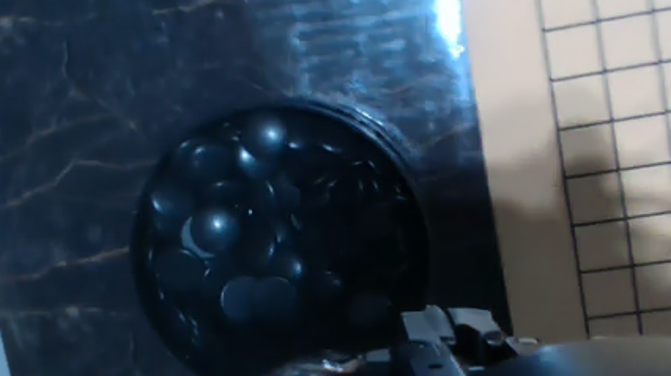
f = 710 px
Question: Please give distance of the surface at (x=492, y=263) from the surface at (x=51, y=326).
Answer: 22.6 centimeters

Question: Please give distance of the surface at (x=430, y=224) from the surface at (x=331, y=228).
Answer: 6.2 centimeters

Question: Please give distance of the surface at (x=342, y=302) from the surface at (x=133, y=335).
Answer: 12.4 centimeters

Question: Distance of the surface at (x=430, y=224) from the lens?
Answer: 34.3 centimeters

Question: depth from camera for the surface at (x=492, y=263)
Answer: 34.3 centimeters

